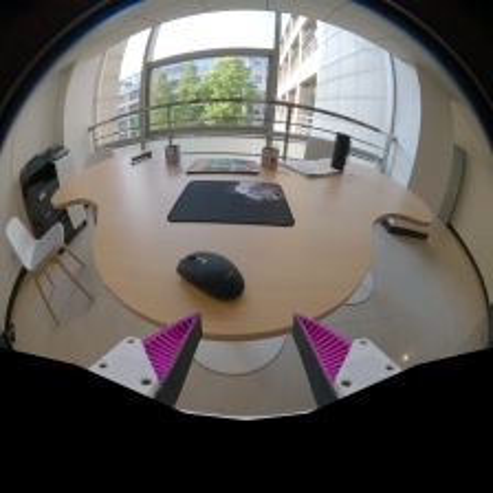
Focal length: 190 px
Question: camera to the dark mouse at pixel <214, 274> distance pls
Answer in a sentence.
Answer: The dark mouse at pixel <214, 274> is at a depth of 0.261m.

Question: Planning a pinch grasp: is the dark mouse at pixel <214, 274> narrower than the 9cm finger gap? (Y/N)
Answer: Y

